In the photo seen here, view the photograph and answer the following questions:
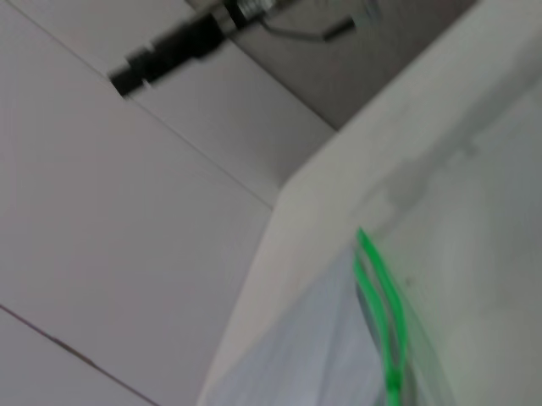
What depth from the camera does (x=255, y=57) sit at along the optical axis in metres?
1.093

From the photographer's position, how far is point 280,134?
1001mm

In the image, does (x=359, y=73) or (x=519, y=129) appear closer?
(x=519, y=129)

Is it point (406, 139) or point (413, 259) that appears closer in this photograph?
point (413, 259)

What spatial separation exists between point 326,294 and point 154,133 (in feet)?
1.349

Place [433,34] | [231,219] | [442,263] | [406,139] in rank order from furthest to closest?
[433,34], [231,219], [406,139], [442,263]

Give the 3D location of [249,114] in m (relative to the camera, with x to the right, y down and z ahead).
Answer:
(-0.030, -0.170, 0.965)

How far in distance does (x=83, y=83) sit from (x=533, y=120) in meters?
0.571

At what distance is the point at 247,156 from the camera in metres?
0.885

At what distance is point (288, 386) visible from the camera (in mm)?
404

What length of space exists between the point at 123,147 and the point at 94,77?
123mm

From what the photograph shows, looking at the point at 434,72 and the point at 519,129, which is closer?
the point at 519,129

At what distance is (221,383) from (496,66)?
1.342ft

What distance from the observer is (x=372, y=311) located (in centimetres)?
37.2

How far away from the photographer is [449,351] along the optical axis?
0.922 feet

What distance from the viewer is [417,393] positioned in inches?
11.00

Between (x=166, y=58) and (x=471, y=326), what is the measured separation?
25.0cm

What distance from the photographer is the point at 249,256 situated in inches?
29.38

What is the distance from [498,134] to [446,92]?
167 mm

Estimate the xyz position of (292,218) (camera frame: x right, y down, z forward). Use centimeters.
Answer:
(3.8, 1.9, 72.6)

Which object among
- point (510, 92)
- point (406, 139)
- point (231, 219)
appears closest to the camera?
point (510, 92)

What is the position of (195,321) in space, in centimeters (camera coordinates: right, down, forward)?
(-8.4, 13.9, 61.6)

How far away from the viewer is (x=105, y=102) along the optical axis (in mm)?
724
